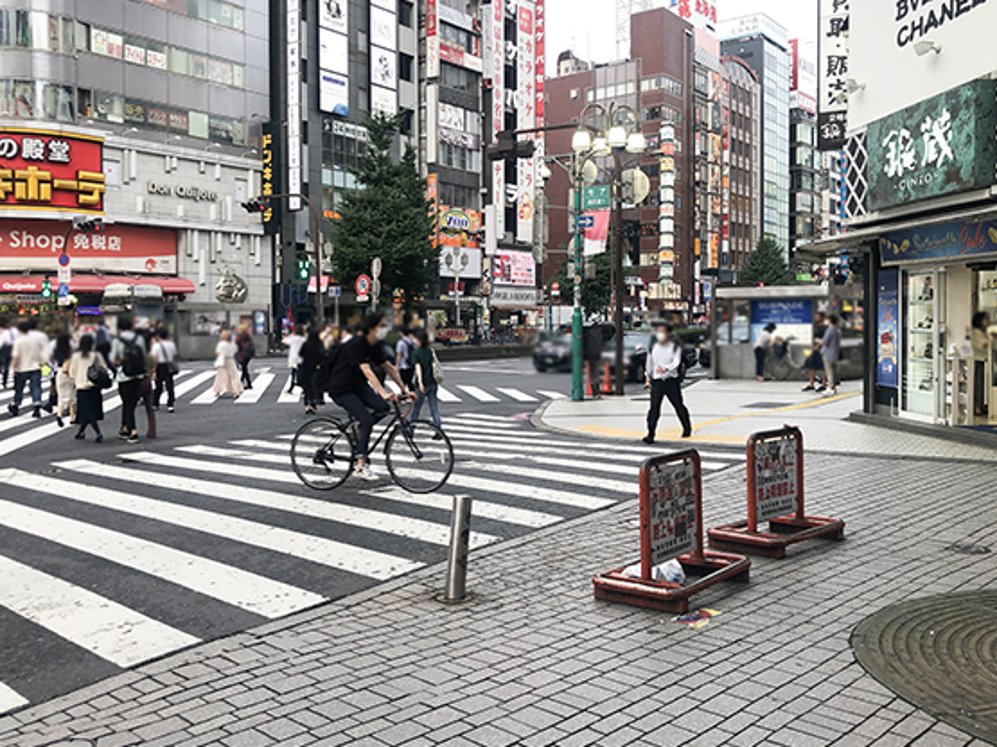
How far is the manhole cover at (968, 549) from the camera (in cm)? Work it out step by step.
Edges: (945, 547), (991, 551)
Physical size ≈ 36.6 cm
Size in the image = √((991 − 945)² + (551 − 547)²) = 46 px
Focal length ≈ 900 px
Distance from the camera = focal length × physical size ÷ size in the image = 900 × 36.6 ÷ 46 = 716.1 cm
